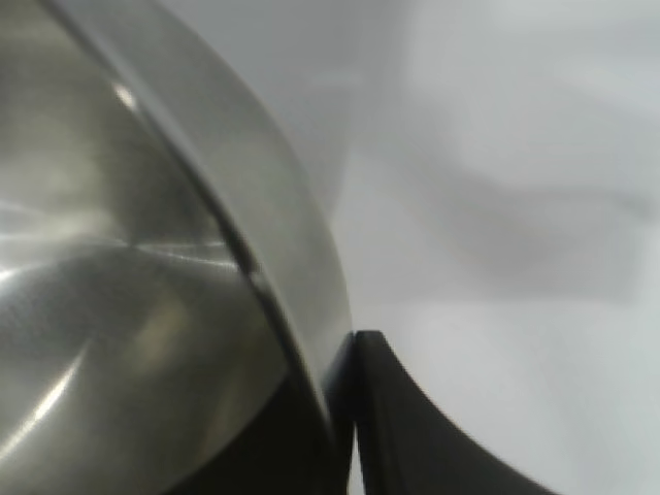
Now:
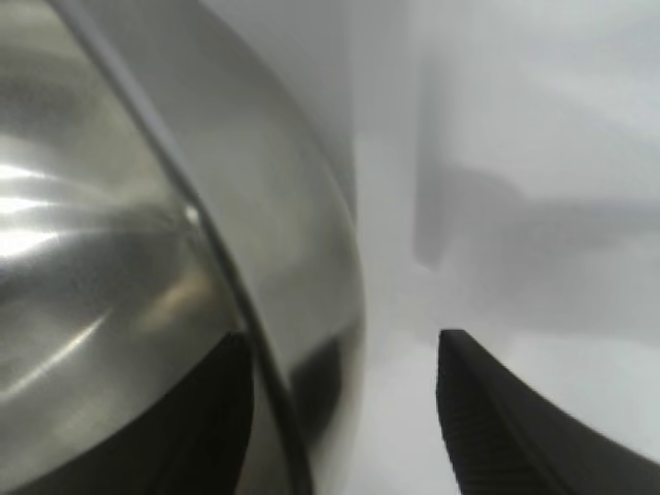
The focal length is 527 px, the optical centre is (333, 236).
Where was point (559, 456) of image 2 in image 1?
on the gripper
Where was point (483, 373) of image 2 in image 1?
on the gripper
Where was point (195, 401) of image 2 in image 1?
on the gripper
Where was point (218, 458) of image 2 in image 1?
on the gripper
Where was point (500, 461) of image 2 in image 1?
on the gripper
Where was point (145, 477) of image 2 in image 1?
on the gripper
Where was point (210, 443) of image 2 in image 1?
on the gripper
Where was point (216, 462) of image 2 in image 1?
on the gripper
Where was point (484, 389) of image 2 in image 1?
on the gripper
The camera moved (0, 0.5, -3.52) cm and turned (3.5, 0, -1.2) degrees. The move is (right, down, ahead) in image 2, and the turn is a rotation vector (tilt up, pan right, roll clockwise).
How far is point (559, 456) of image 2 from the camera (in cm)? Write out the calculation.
Same point in image 1: it moves with the camera, so can't triangulate
Estimated depth ≈ 7.0 cm
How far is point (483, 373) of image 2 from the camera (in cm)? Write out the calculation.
Same point in image 1: it moves with the camera, so can't triangulate
Estimated depth ≈ 9.8 cm
